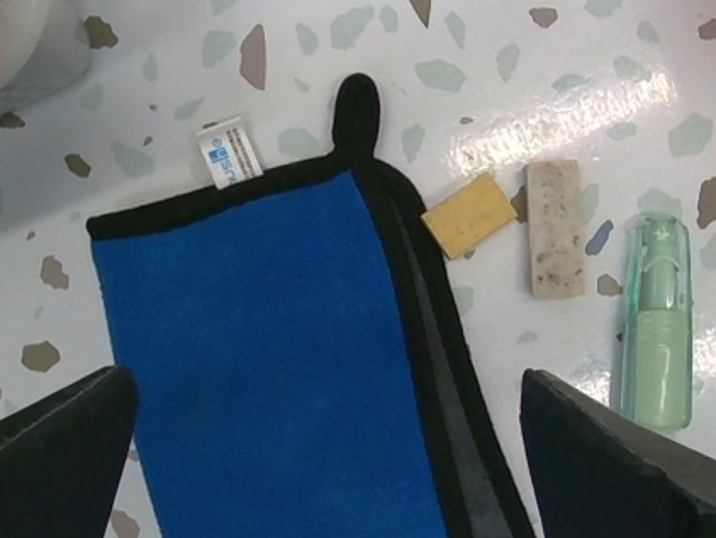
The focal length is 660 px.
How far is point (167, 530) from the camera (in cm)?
28.6
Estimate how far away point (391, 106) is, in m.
0.279
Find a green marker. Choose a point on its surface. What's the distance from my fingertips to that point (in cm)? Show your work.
Where the fingertips would meet: pixel (325, 381), depth ≈ 14.8 cm
Green marker: pixel (654, 326), depth ≈ 25.8 cm
Ahead = object depth - fingertip depth = 25.8 - 14.8 = 11.0 cm
Right of the fingertips ≈ 12.2 cm
Down from the fingertips ≈ -0.3 cm
Distance = √(ahead² + right² + down²) = √(11.0² + 12.2² + (-0.3)²) = 16.4 cm
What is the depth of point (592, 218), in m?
0.271
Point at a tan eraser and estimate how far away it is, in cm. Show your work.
Location: (472, 216)
Edge pixels: (436, 239), (503, 193)
Size in pixels = √((503 - 436)² + (239 - 193)²) = 81 px
Real size ≈ 3.2 cm
Depth = focal length × real size / size in pixels = 660 × 3.2 / 81 = 26.1 cm
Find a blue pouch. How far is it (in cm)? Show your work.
Location: (257, 401)
Edge pixels: (146, 477), (459, 370)
Size in pixels = √((459 - 146)² + (477 - 370)²) = 331 px
Real size ≈ 14.2 cm
Depth = focal length × real size / size in pixels = 660 × 14.2 / 331 = 28.3 cm
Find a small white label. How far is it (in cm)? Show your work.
Location: (223, 151)
Edge pixels: (218, 124), (239, 182)
Size in pixels = √((239 - 218)² + (182 - 124)²) = 62 px
Real size ≈ 2.5 cm
Depth = focal length × real size / size in pixels = 660 × 2.5 / 62 = 26.6 cm
